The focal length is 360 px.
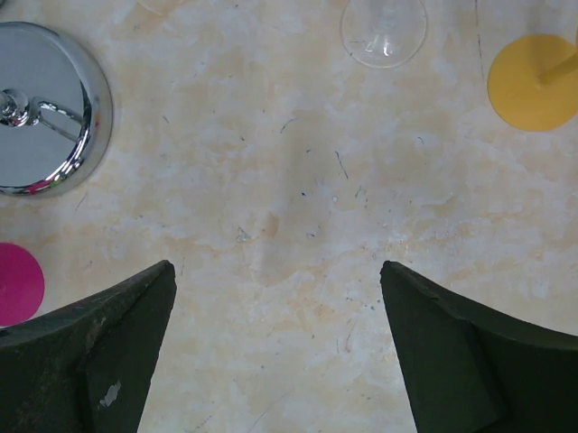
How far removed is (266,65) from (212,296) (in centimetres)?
19.8

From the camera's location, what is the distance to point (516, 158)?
0.278 metres

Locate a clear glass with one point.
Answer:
(383, 32)

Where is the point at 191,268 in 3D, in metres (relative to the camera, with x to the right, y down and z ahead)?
(-0.083, 0.042, 0.301)

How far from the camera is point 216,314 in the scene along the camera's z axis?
300 millimetres

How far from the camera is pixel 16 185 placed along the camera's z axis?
29.1 centimetres

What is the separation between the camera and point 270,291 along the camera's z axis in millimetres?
296

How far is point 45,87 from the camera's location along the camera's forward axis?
0.935 ft

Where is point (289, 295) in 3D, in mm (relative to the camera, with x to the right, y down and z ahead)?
(0, 63, 295)

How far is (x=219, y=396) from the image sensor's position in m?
0.302

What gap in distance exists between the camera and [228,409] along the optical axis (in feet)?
0.991

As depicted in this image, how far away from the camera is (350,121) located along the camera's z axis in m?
0.287

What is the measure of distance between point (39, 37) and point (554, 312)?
0.470 metres

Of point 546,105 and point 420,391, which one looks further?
point 546,105

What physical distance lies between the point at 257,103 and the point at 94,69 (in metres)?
0.139

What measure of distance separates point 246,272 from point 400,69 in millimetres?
209

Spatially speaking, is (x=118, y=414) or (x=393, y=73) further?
(x=393, y=73)

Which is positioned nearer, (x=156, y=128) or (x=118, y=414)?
(x=118, y=414)
